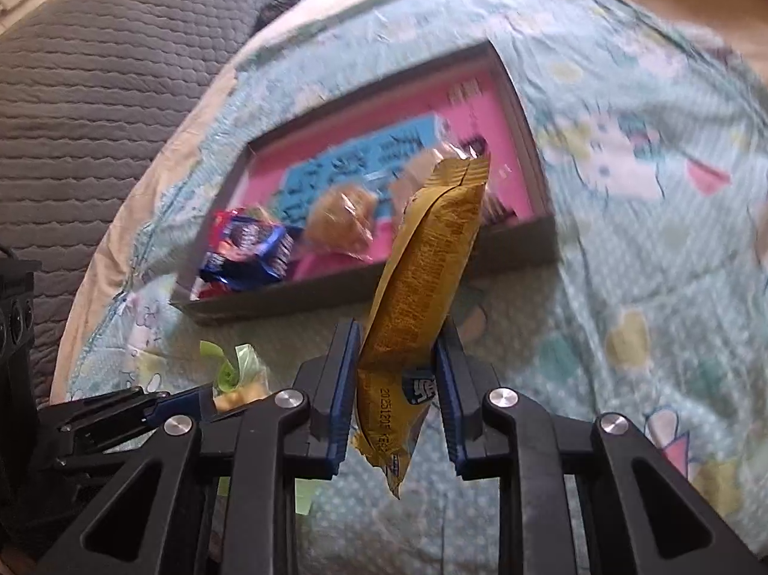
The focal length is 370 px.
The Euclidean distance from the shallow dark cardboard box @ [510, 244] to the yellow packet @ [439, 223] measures 8.4cm.
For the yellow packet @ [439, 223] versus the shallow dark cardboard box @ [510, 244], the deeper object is the shallow dark cardboard box.
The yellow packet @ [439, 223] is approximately 2.2cm in width.
